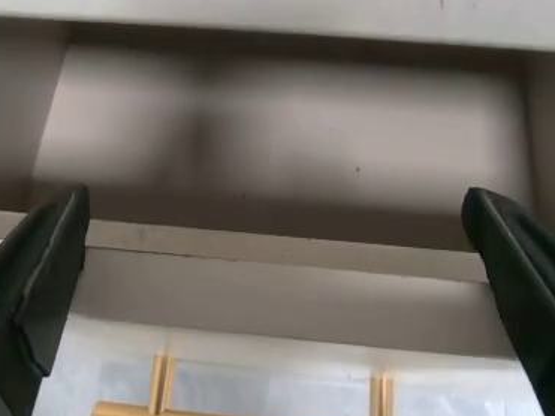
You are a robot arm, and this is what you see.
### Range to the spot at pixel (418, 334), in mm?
128

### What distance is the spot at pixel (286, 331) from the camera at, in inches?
5.0

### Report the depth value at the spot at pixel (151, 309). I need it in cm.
12.6

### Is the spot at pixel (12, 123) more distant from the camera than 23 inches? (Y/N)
N

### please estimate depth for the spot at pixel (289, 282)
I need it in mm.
130

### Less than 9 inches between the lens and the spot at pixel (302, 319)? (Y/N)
Y

